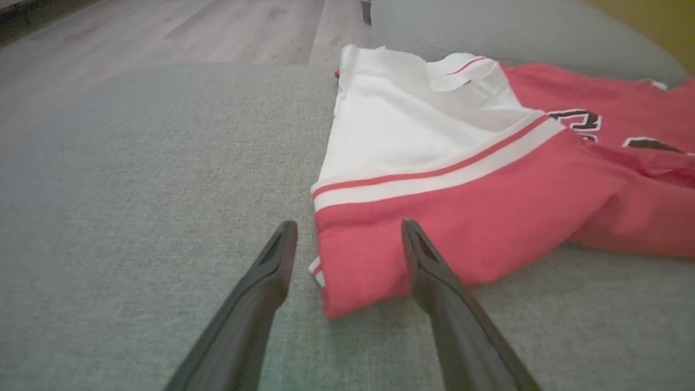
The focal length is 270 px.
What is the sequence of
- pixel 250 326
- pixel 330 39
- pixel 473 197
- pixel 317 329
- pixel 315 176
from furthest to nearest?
pixel 330 39 → pixel 315 176 → pixel 473 197 → pixel 317 329 → pixel 250 326

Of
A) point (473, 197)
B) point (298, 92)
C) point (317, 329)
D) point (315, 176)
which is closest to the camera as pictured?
point (317, 329)

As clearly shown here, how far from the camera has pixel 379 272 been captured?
0.10m

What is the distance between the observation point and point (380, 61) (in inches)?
7.00

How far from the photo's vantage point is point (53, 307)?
10.7cm

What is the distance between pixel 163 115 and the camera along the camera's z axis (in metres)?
0.20

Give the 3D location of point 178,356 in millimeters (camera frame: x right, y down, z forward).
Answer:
(-63, 56, 96)

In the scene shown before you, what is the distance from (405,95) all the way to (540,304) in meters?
0.14

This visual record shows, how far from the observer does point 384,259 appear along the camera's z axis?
4.32 inches

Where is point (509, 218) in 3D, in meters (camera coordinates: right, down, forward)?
(0.073, 0.005, 0.119)

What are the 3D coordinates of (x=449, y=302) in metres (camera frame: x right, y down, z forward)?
(0.027, 0.025, 0.070)

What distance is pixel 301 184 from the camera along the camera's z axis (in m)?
0.15

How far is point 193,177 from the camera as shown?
155mm

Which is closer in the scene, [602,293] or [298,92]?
[602,293]

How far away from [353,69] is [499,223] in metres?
0.14

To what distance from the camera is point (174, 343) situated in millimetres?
99

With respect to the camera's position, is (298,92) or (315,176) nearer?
(315,176)

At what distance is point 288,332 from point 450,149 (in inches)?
4.91

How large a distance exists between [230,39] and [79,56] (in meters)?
0.64

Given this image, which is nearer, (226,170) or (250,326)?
(250,326)

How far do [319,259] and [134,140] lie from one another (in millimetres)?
166

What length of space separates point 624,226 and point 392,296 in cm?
11.2

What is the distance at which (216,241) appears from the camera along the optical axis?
0.13 metres
